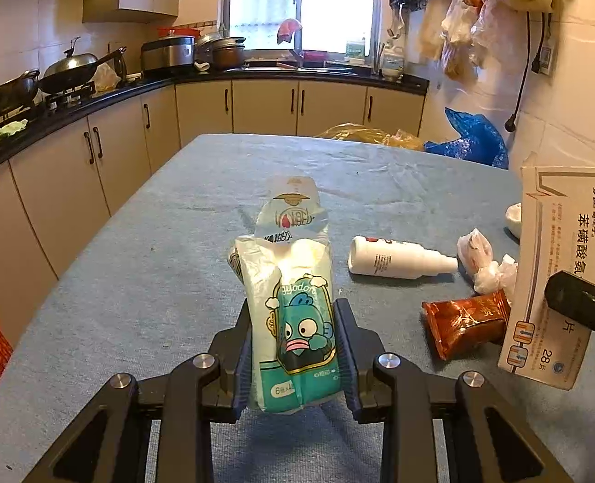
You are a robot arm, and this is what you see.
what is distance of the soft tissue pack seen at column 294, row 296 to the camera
0.109 m
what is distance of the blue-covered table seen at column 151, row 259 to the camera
0.225 m
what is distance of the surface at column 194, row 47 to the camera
1.343 m
